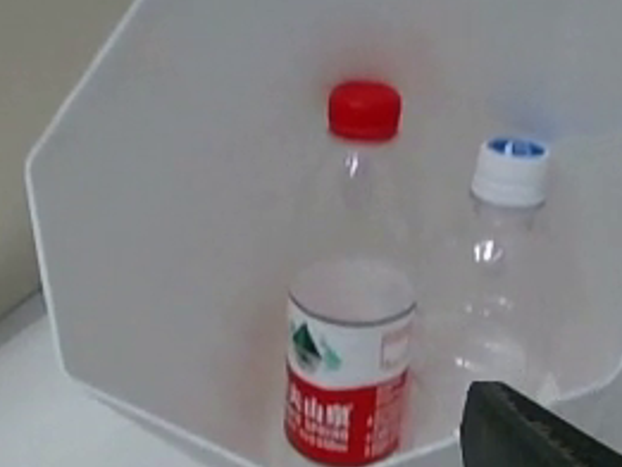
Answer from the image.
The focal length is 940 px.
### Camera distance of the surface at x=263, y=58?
390 mm, roughly.

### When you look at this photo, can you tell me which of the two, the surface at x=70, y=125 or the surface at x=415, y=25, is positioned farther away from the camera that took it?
It would be the surface at x=415, y=25.

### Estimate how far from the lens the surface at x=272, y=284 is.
Looks like 453 mm.

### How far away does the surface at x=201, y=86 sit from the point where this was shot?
I'd say 381 mm.

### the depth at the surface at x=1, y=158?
The surface at x=1, y=158 sits about 559 mm away.

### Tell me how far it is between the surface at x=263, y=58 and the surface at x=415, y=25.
Roughly 63 mm in a straight line.

